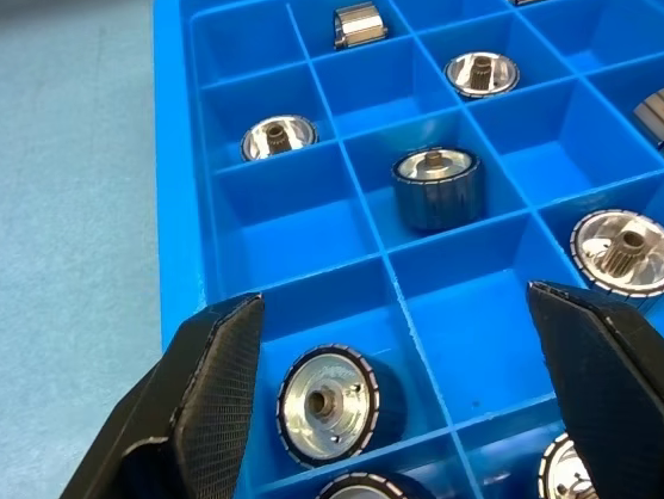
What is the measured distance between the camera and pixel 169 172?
0.159 meters

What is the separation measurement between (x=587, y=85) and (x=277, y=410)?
170mm

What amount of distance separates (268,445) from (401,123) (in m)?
0.128

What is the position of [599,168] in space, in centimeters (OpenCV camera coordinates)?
(11.1, -3.4, 19.0)

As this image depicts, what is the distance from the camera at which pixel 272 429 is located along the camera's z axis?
155mm

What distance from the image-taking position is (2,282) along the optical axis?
0.211m

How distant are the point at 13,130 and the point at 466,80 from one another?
250mm

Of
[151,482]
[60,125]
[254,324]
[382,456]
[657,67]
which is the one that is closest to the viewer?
[151,482]

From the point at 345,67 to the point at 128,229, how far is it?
12.6 centimetres

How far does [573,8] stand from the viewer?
215 millimetres

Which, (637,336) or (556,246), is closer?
(637,336)

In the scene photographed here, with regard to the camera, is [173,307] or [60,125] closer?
[173,307]

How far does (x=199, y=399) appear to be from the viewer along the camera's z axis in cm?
6.7

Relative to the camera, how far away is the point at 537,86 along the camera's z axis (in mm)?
188

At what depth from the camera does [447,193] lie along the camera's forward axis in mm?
175

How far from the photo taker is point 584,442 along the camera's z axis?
7.9 centimetres

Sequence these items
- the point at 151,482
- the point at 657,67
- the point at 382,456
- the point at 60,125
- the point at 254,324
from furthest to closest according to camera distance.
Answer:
the point at 60,125 > the point at 657,67 > the point at 382,456 > the point at 254,324 > the point at 151,482

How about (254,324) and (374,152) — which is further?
(374,152)

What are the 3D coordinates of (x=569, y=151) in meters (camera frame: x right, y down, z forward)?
(0.106, -0.044, 0.204)

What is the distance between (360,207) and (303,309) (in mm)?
45

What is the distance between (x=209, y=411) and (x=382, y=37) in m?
0.209

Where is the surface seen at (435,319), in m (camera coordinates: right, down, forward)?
(0.039, 0.026, 0.175)

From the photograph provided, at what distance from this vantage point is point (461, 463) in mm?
118
